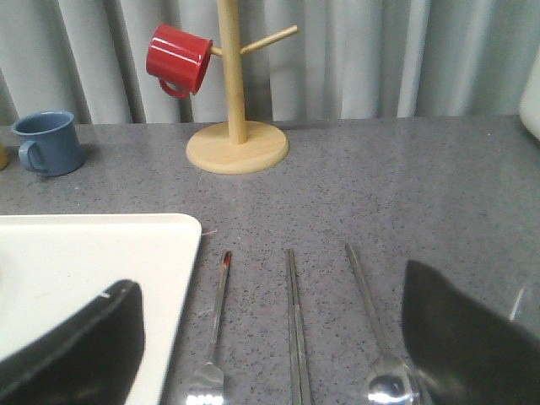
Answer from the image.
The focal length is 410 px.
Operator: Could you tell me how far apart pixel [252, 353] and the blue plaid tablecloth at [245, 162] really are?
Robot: I can't spot any blue plaid tablecloth.
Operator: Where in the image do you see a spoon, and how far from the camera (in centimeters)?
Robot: [389, 382], 30.1 centimetres
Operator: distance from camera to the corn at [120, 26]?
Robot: I can't see the corn here.
